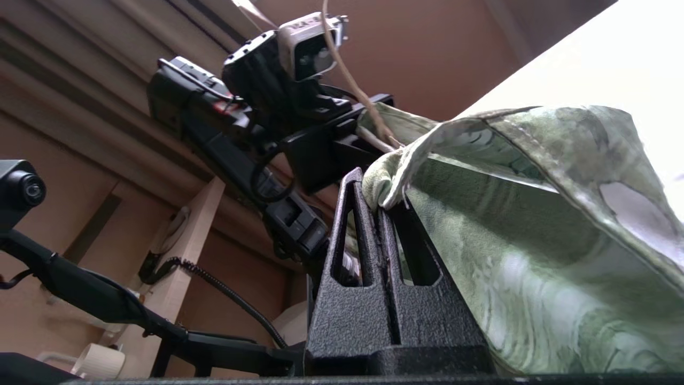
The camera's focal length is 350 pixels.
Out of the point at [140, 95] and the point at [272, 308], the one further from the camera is the point at [272, 308].
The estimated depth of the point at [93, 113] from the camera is 1.44 m.
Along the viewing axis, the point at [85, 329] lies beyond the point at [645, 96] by 0.71 m.
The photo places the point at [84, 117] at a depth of 1.42 m.
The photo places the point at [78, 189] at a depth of 1.47 m.
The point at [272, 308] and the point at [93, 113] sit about 1.28 m from each other.
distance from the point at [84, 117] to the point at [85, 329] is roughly 0.85 m
